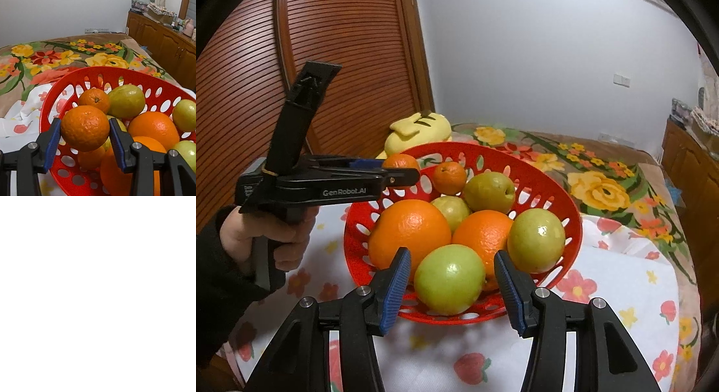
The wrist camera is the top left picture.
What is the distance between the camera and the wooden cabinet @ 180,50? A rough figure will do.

Around 118 centimetres.

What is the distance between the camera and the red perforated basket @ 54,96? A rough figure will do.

Around 15 centimetres.

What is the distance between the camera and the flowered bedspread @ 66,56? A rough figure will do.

Around 90 centimetres.

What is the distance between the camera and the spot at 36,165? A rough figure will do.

Around 6 centimetres.

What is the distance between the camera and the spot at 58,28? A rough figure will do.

Around 162 centimetres.

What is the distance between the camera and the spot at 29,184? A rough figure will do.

Around 4 centimetres.

